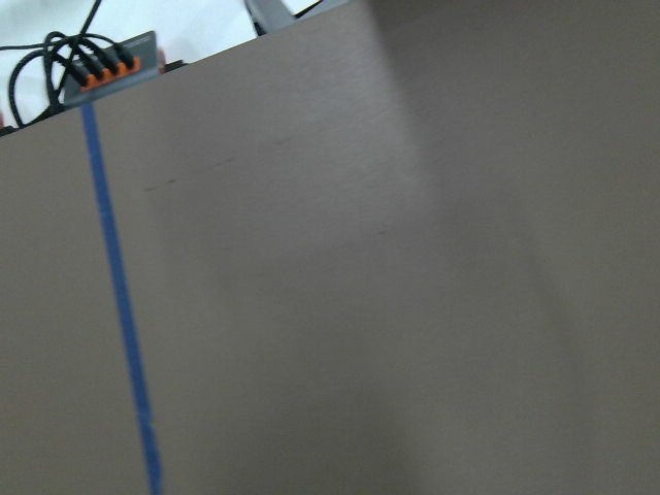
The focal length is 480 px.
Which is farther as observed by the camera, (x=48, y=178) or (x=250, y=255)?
(x=48, y=178)

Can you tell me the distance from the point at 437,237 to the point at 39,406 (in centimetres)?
28.1

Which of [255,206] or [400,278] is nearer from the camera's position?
[400,278]

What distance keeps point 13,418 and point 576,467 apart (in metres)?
0.351

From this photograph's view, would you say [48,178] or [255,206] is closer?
[255,206]

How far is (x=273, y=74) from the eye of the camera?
0.328 m

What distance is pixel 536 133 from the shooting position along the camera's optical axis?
0.297 m

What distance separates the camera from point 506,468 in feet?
0.882

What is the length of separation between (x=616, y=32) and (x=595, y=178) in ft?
0.321

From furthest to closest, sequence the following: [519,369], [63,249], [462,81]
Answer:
1. [63,249]
2. [462,81]
3. [519,369]

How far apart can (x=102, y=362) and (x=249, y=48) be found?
234 millimetres

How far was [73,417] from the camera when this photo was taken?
309 mm

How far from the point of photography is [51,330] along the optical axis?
321 millimetres

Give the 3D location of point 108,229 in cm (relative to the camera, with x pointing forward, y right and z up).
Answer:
(32.7, -15.3, 1.1)

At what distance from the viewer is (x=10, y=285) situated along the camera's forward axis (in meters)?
0.331

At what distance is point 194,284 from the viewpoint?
12.29 inches

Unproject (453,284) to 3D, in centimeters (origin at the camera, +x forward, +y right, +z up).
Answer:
(28.9, 7.4, -2.3)

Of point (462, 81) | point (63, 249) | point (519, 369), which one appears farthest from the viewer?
point (63, 249)

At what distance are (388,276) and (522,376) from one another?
96 millimetres

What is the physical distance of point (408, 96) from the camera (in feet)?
1.024

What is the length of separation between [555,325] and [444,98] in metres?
0.156

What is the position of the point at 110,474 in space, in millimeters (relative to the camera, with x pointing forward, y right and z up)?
(299, -139, -144)

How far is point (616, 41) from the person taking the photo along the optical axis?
30.0 centimetres
